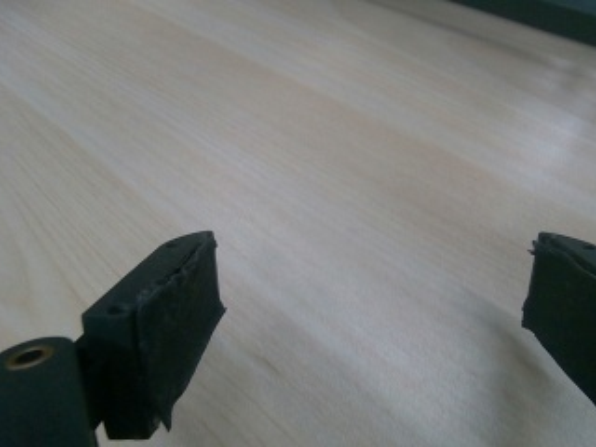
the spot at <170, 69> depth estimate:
19.4 centimetres
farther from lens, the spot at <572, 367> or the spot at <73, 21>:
The spot at <73, 21>
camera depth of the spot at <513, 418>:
9.3 centimetres
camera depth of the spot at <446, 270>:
11.7 centimetres
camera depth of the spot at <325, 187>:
14.1 centimetres
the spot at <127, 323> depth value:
6.3 centimetres
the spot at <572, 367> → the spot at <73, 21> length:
27.4 centimetres
